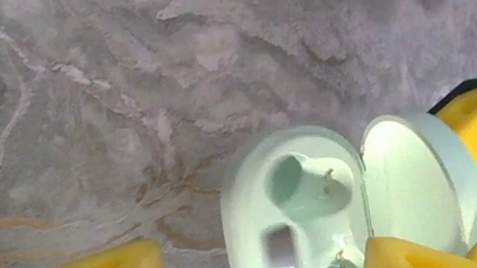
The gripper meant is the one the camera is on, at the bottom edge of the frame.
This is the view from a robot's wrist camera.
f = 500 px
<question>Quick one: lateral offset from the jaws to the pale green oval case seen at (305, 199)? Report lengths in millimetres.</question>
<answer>right 11 mm</answer>
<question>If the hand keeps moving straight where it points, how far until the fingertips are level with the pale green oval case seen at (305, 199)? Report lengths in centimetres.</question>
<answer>about 2.7 cm</answer>
